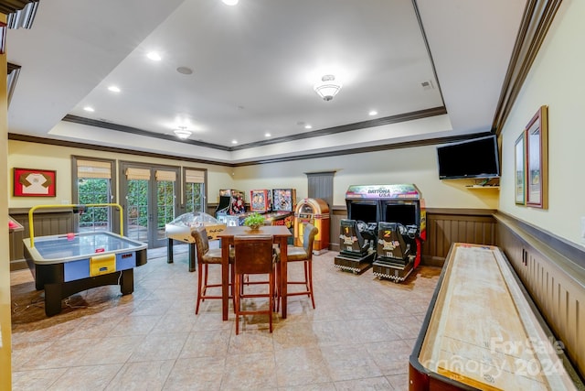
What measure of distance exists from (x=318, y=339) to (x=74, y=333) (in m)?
2.61

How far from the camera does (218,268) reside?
4863 millimetres

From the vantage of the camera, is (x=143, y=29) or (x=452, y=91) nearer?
(x=143, y=29)

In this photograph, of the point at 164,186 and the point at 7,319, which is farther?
the point at 164,186

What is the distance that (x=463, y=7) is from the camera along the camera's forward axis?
1507mm

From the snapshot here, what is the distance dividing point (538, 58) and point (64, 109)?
5.14 meters

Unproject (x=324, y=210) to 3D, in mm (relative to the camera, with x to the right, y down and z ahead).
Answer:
(793, 368, 6105)

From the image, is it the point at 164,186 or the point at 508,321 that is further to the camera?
the point at 164,186

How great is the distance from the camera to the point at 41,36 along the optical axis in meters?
1.85

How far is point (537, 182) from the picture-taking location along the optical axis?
1732 mm

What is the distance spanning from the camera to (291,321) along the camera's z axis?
2.84 meters

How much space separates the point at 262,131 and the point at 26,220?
5.11 metres

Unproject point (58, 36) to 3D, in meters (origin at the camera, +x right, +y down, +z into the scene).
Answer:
(-1.78, -1.21, 1.85)

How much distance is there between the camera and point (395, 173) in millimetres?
5418

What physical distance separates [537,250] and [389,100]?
9.96ft

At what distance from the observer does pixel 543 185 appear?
1551 millimetres

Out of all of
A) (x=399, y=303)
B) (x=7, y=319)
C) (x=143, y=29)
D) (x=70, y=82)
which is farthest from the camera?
(x=399, y=303)

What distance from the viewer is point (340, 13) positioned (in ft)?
6.67

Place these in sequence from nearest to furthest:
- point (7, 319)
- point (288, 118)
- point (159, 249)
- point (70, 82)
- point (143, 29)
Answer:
point (7, 319) → point (143, 29) → point (70, 82) → point (288, 118) → point (159, 249)

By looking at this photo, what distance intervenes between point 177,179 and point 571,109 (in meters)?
7.57

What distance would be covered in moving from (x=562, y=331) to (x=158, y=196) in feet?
24.6

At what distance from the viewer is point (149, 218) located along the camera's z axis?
6484 mm

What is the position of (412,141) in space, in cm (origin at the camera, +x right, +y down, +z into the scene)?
(253, -113, 511)
